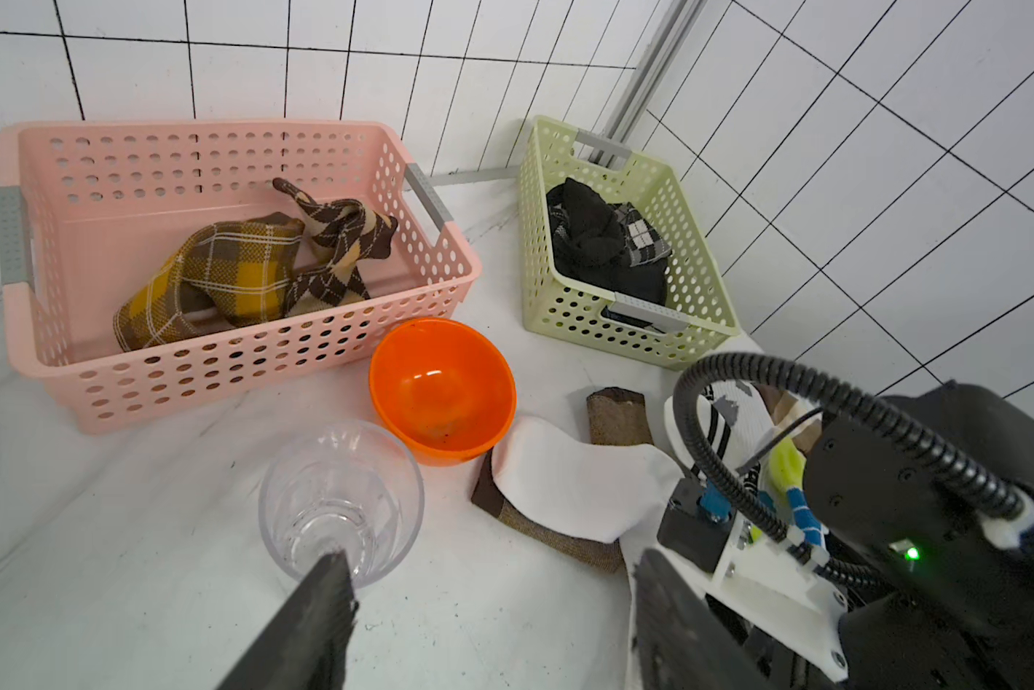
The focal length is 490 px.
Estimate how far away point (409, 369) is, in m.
0.391
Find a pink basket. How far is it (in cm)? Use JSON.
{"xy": [104, 195], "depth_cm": 40.2}
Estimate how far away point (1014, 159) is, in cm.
45.5
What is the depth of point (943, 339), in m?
0.519
